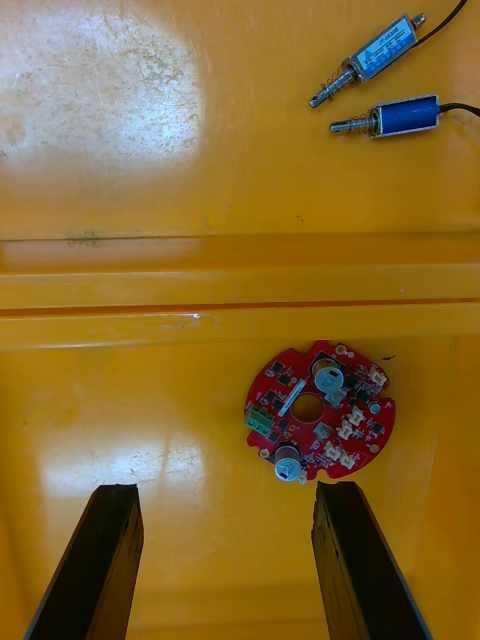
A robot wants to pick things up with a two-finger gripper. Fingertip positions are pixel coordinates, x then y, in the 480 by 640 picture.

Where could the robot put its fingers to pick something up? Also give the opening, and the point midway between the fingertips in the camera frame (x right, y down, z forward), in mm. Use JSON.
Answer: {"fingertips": [[309, 138], [447, 102]], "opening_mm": 72, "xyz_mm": [76, -97, 199]}

